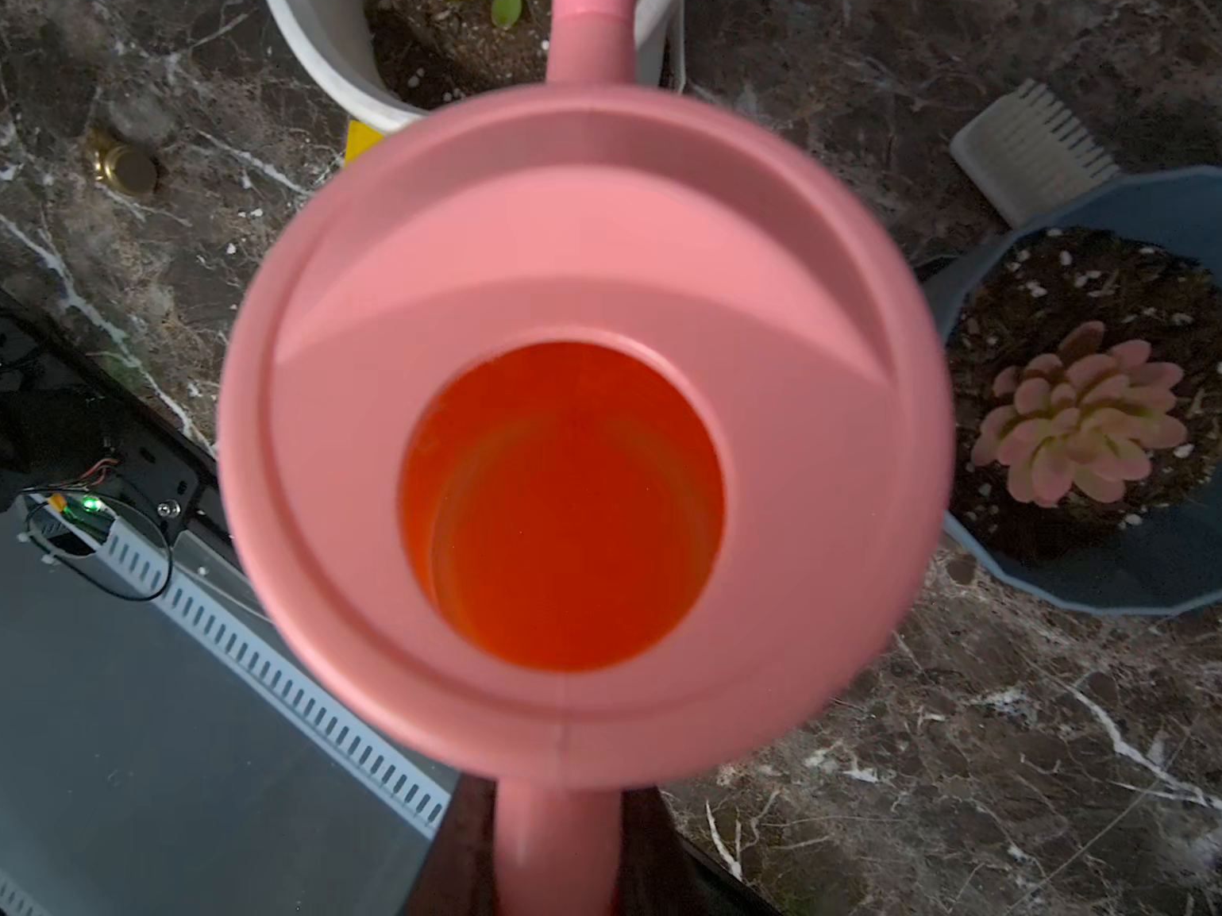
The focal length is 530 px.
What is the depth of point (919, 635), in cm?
32.1
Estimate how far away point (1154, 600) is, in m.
0.189
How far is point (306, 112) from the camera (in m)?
0.349
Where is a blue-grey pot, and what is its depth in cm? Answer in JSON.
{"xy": [1151, 576], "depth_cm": 19.9}
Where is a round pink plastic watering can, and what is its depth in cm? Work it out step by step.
Location: (580, 209)
Edges: (326, 684), (843, 187)
Size in pixels = sqrt((843 - 326)^2 + (684 - 187)^2) = 717 px
True size ≈ 8.2 cm
Depth = focal length * true size / size in pixels = 530 * 8.2 / 717 = 6.1 cm
